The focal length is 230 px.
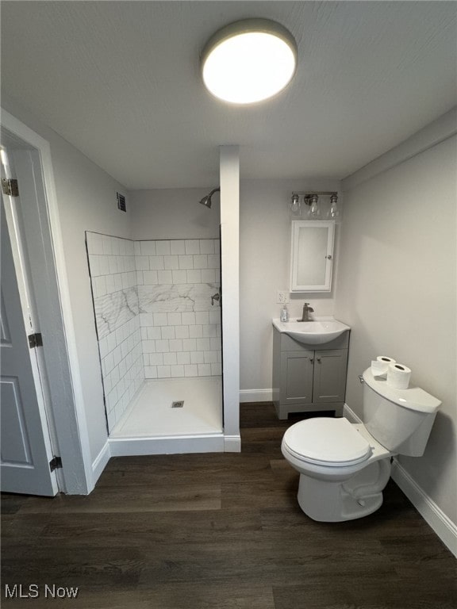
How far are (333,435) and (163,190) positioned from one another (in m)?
2.50

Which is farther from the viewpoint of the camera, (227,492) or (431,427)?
(227,492)

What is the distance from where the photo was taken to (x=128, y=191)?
91.9 inches

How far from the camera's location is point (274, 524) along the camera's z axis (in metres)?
1.33

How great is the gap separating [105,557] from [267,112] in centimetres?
237

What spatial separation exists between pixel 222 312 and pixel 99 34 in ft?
4.38

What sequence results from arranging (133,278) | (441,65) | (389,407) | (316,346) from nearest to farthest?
(441,65)
(389,407)
(316,346)
(133,278)

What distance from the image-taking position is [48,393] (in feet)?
4.64

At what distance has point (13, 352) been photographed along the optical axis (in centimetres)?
132

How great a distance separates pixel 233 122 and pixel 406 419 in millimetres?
1815

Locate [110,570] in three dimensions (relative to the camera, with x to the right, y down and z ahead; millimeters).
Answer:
(-574, 1297, 1139)

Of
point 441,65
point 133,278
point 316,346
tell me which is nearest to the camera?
point 441,65

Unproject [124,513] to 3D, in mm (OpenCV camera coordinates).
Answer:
(-621, 1255, 1402)

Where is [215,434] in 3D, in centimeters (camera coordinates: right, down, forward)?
(-10, 103, 184)

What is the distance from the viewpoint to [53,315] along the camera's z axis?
1324 mm

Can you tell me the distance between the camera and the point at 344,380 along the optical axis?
2170 mm

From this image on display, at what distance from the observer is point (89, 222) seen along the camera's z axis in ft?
5.33

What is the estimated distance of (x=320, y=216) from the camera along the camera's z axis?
2.25 metres

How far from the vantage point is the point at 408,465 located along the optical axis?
1490mm

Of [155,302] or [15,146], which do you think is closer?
[15,146]

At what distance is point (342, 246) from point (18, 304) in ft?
8.15

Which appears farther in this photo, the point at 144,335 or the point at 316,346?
the point at 144,335

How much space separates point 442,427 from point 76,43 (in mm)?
2297
